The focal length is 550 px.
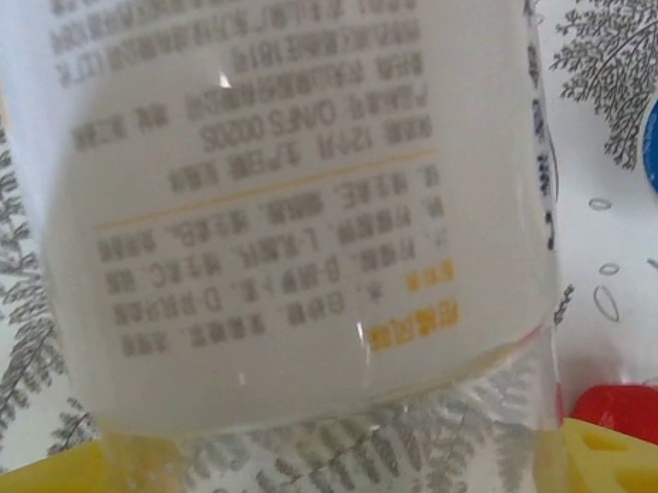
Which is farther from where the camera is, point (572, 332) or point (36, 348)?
point (572, 332)

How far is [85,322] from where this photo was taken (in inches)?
2.44

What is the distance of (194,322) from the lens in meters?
0.058

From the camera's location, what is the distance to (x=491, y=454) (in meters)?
0.123

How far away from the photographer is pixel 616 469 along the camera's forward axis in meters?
0.071

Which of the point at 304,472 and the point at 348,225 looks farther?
the point at 304,472

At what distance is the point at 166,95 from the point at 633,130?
0.115m

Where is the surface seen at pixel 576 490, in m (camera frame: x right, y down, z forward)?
(0.034, 0.034, 0.074)

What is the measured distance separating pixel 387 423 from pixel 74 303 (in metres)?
0.076

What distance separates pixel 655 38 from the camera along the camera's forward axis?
0.127m

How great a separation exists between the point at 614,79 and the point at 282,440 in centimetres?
11.0

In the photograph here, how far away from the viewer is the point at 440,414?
0.120 metres

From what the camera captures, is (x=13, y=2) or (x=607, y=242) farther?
(x=607, y=242)

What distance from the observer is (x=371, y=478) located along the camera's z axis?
0.118 metres

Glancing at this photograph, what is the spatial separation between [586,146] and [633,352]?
2.00 inches

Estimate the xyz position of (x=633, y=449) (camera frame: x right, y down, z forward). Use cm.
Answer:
(4.3, 2.9, 7.6)

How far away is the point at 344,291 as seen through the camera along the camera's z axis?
2.26 inches

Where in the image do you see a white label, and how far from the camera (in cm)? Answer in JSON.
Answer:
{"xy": [269, 194], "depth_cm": 5.5}
